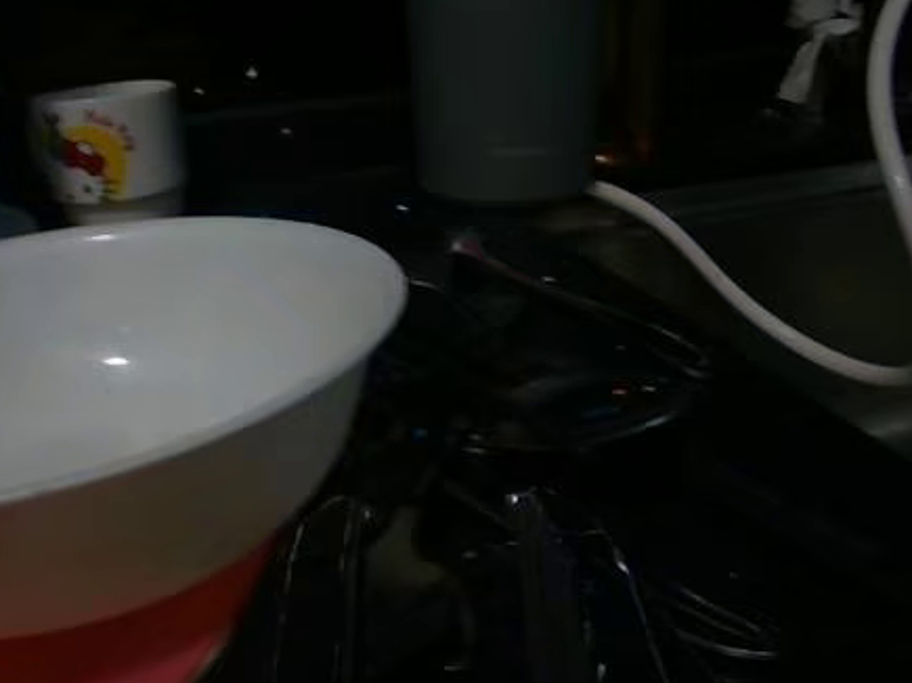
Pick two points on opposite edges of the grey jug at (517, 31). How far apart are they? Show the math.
Physical span ≈ 11.0 cm
Opposite edges: (409, 31), (602, 31)
Span in the image = 602 - 409 = 193 px
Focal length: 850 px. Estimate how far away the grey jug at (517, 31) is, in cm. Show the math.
Depth = focal length · physical span / span in the image = 850 · 11.0 / 193 = 48.4 cm
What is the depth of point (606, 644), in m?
0.08
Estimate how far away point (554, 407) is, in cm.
25.4
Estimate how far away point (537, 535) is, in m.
0.10
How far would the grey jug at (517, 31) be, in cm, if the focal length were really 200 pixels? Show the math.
Depth = focal length · physical span / span in the image = 200 · 11.0 / 193 = 11.4 cm
